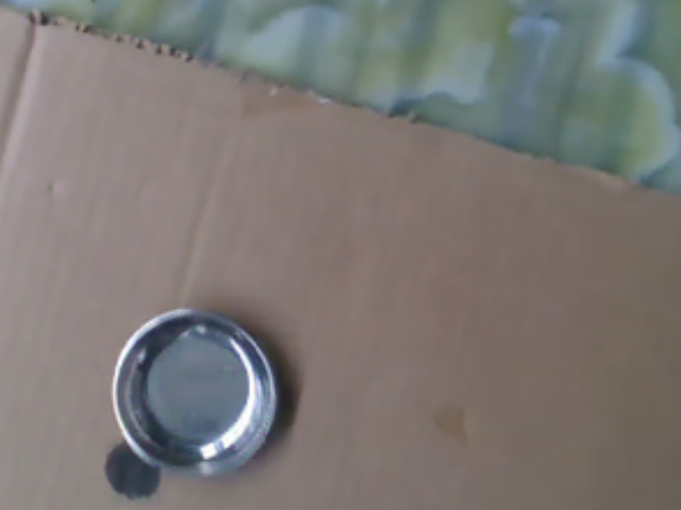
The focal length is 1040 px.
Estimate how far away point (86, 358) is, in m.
0.396
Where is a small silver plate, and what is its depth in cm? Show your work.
Location: (192, 377)
Endpoints: (195, 310), (195, 474)
Apparent size = 474 - 310 = 164 px
Physical size: about 6.2 cm
Depth = focal length * physical size / apparent size = 1040 * 6.2 / 164 = 39.3 cm
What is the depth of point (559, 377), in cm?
39.2
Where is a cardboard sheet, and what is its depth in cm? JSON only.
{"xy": [654, 402], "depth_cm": 39.1}
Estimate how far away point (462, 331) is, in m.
0.392
